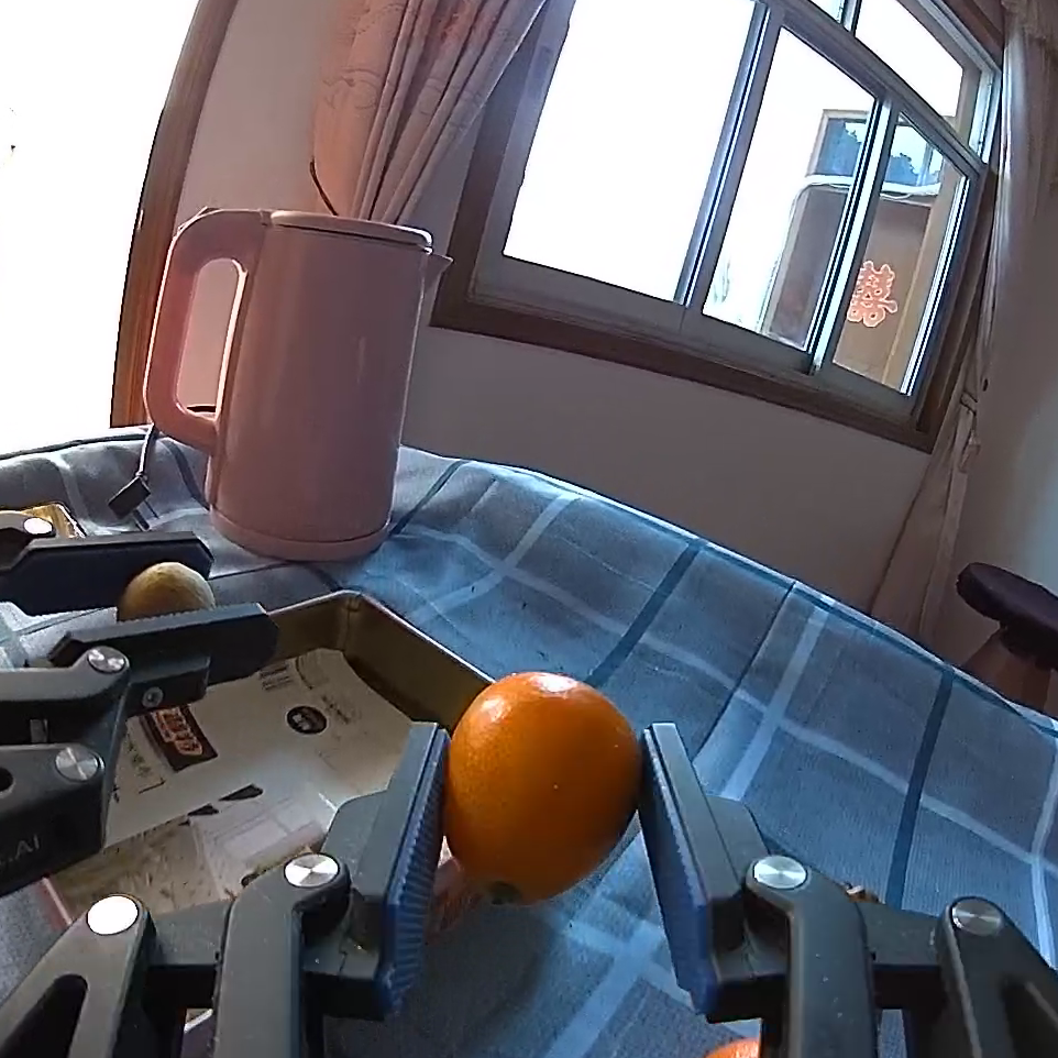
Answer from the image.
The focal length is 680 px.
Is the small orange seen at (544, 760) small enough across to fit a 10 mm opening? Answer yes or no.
No.
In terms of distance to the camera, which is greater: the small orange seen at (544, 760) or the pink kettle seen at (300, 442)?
The pink kettle.
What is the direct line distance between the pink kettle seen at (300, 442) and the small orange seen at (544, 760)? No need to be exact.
Roughly 370 mm.
